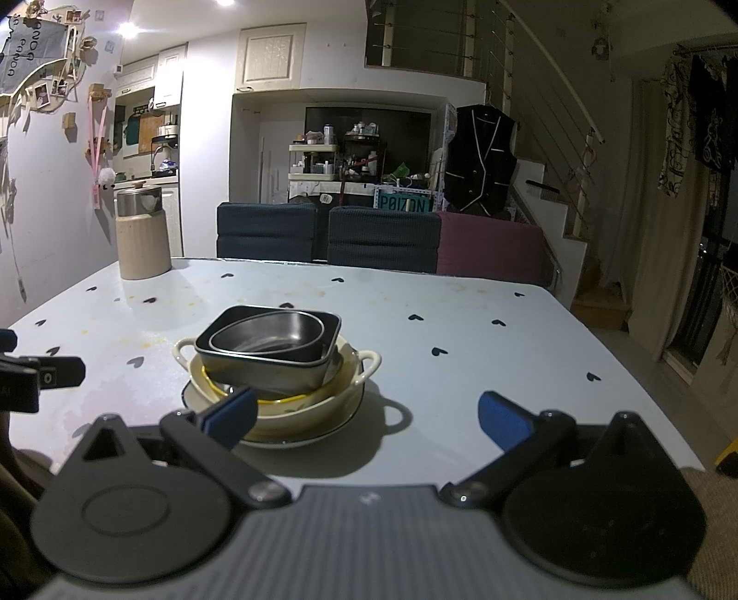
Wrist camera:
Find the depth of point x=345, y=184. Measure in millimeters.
approximately 2195 mm

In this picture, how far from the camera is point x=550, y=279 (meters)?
approximately 2.301 m

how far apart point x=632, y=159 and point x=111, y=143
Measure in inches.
approximately 141.0 in

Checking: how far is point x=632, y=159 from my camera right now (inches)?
approximately 82.1 in

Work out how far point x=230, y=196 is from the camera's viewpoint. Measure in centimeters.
approximately 219.1 cm

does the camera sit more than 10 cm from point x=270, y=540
no

